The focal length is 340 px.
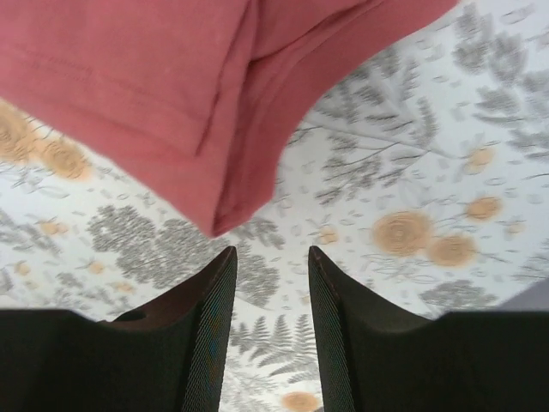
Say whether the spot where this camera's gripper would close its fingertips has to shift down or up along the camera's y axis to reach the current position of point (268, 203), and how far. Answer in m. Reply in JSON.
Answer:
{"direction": "up", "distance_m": 0.023}

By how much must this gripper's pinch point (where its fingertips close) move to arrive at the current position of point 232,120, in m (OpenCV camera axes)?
(-0.022, -0.069, 0.038)

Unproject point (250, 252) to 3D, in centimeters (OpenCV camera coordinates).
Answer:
(-1.8, 3.3, 26.0)

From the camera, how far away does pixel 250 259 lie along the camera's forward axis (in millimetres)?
263

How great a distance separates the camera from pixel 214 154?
0.194 m

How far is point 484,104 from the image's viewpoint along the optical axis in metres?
0.189

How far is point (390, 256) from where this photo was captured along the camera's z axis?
251mm

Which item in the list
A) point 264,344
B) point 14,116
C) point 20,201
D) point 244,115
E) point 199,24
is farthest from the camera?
point 264,344

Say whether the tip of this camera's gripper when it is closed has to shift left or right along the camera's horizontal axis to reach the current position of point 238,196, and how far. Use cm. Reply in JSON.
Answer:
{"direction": "left", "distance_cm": 2.3}

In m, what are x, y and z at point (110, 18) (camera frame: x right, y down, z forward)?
(-0.079, -0.092, 0.160)

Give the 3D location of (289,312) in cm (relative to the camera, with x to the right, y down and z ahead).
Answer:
(1.3, 8.9, 29.2)

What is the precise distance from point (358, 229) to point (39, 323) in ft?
0.733

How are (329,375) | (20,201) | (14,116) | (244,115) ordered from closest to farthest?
(329,375)
(244,115)
(14,116)
(20,201)

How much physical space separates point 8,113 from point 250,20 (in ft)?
0.555

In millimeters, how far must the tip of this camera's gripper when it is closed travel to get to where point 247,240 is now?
106

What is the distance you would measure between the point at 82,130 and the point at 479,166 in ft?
0.781

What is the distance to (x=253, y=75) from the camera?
0.603ft

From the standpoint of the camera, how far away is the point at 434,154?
207 mm

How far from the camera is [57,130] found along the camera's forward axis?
19.0 centimetres

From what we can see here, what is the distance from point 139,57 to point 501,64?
19.1cm

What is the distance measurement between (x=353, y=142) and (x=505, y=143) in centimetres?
9.0

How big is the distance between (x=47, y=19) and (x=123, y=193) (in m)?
0.115

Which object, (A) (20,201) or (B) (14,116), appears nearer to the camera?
(B) (14,116)

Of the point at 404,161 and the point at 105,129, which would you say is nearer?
the point at 105,129

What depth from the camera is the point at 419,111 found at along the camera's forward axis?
7.63 inches

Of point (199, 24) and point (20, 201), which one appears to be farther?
point (20, 201)

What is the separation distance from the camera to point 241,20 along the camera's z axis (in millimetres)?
166
